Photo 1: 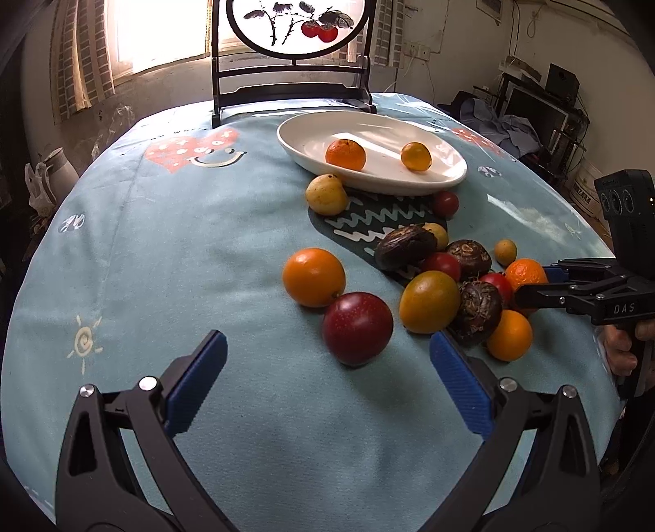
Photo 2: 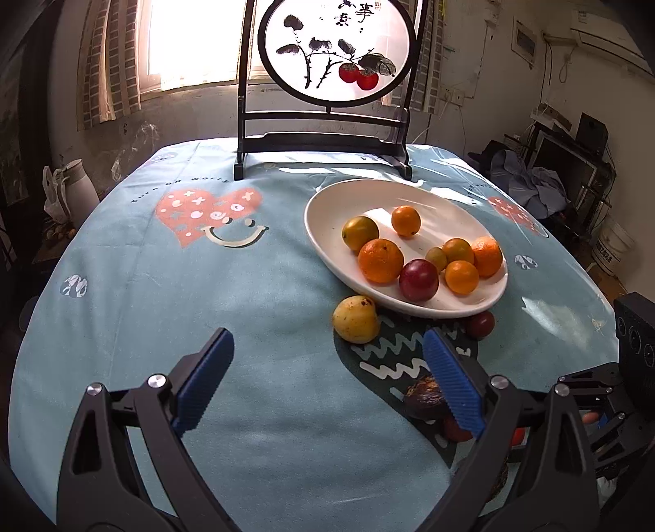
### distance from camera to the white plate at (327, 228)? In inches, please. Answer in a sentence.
The distance from the camera to the white plate at (327, 228) comes out to 11.7 inches.

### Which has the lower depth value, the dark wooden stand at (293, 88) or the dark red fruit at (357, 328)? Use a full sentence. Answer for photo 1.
Looking at the dark wooden stand at (293, 88) and the dark red fruit at (357, 328), the camera sits closer to the dark red fruit.

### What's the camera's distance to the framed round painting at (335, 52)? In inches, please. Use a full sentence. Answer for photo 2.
In camera coordinates, the framed round painting at (335, 52) has a depth of 14.1 inches.

